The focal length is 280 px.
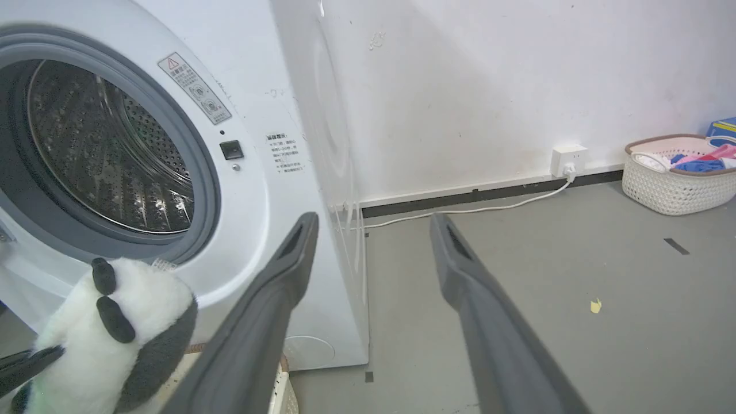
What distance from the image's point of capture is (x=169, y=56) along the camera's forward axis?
0.292 metres

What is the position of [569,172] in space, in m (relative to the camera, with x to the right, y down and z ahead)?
(0.657, -0.173, 0.911)

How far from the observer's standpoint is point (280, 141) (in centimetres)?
32.2

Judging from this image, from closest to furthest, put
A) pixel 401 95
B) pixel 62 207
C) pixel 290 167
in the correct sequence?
pixel 290 167 < pixel 62 207 < pixel 401 95

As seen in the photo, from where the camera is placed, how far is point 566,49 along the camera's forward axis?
73.1 cm

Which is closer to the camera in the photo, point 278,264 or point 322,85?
point 278,264

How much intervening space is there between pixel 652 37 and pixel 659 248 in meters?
0.570

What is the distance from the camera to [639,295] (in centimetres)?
62.2

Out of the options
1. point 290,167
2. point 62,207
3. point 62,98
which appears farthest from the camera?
point 62,207

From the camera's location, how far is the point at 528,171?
898 mm

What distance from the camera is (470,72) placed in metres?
0.749

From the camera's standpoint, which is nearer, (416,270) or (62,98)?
(62,98)

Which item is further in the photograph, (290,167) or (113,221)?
(113,221)

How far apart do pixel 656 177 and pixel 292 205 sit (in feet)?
3.440

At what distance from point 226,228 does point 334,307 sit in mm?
213

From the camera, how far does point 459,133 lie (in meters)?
0.831

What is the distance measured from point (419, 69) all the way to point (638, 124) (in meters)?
0.716

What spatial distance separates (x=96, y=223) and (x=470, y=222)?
89.9 centimetres

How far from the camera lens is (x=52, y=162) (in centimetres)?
43.0

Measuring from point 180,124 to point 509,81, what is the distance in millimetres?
797

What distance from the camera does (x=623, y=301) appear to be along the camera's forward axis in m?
0.619

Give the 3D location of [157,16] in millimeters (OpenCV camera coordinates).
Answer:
(-200, -198, 259)

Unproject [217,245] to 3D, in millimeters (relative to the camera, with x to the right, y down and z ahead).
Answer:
(-228, 30, 424)
